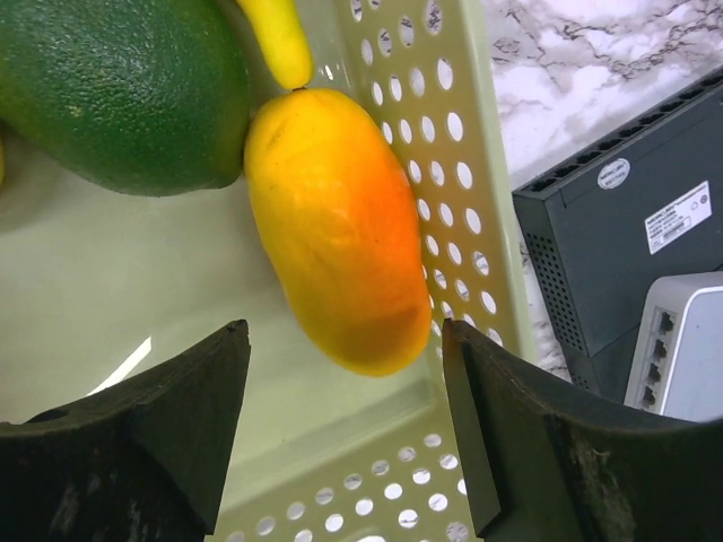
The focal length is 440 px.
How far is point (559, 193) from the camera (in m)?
0.21
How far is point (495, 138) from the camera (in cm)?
12.1
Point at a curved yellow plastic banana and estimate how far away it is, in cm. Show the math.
Pixel: (275, 22)
Endpoints: (260, 48), (302, 28)
Size in pixels = √((302 − 260)² + (48 − 28)²) = 47 px
True size ≈ 1.4 cm
Distance from the camera = focal length × true size / size in pixels = 440 × 1.4 / 47 = 13.1 cm
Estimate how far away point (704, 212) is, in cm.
24.2
